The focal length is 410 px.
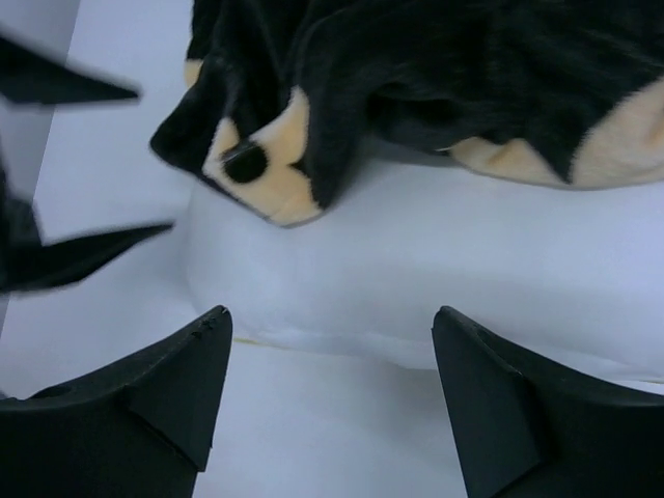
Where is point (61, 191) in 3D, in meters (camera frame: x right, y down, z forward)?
(-0.384, -0.084, 0.572)

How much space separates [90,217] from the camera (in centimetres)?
52.3

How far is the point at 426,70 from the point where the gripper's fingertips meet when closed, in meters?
0.101

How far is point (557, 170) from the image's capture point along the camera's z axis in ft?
0.580

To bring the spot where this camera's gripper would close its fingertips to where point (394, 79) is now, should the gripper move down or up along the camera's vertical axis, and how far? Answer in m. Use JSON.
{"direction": "up", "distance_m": 0.091}

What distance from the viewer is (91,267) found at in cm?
22.6

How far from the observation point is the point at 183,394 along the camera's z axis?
10.1 cm

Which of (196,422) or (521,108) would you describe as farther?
(521,108)

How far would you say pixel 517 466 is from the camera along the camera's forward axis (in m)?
0.081

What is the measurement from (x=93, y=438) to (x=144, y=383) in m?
0.017

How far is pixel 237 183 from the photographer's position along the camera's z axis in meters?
0.227

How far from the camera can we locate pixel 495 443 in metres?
0.092

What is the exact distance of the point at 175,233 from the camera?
437 millimetres

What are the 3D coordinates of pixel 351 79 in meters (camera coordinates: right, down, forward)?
(0.007, -0.070, 0.165)

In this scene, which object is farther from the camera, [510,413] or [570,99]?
[570,99]

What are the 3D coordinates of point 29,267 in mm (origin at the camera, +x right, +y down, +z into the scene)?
(-145, 8, 193)

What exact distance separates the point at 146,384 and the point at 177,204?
1.283ft

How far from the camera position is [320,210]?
0.791 feet

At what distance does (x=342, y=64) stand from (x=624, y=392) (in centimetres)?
14.3

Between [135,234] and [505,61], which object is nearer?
[505,61]

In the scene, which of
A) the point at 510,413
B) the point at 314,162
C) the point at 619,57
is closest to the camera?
the point at 510,413

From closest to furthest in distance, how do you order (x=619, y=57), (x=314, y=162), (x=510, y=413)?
(x=510, y=413), (x=619, y=57), (x=314, y=162)

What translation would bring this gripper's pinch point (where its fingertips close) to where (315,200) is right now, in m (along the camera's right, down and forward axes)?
(-0.009, -0.052, 0.085)

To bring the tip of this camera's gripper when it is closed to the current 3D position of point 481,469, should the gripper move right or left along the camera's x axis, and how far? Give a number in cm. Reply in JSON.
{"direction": "right", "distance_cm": 3.9}

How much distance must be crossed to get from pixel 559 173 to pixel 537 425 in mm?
138
